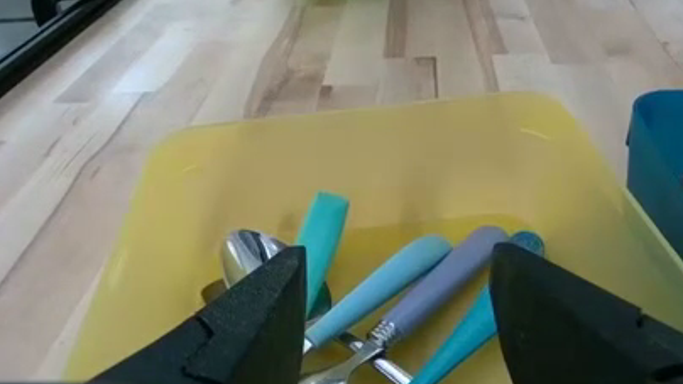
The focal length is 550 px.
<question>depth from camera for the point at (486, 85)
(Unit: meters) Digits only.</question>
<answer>0.399</answer>
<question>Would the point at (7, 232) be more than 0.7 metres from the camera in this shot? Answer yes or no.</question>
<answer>No.</answer>
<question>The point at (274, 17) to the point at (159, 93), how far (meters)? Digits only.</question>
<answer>0.168</answer>
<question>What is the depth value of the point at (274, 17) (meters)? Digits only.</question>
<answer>0.552</answer>
